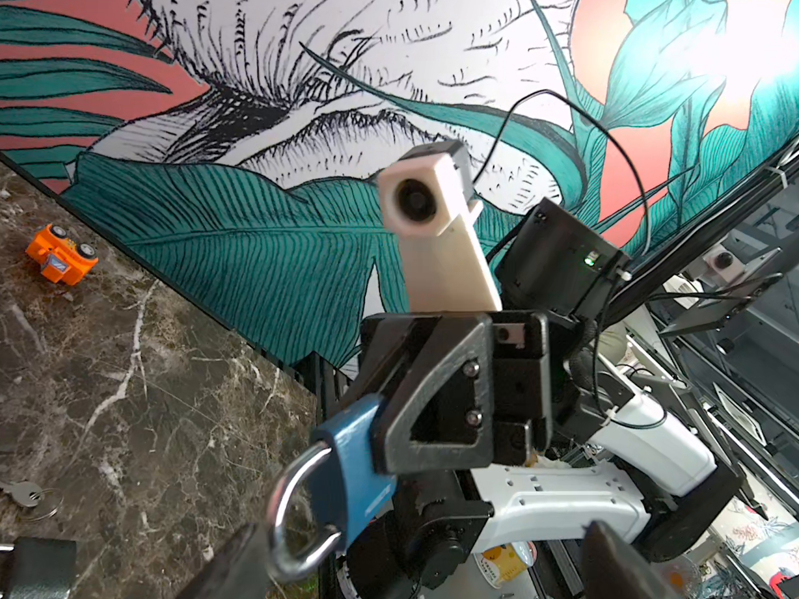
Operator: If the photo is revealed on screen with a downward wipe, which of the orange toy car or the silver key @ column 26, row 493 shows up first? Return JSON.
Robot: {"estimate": "the orange toy car"}
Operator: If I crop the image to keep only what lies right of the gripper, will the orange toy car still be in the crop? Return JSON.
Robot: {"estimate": "no"}
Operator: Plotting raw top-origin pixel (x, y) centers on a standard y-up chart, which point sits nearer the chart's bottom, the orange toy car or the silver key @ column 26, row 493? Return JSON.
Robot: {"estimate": "the orange toy car"}
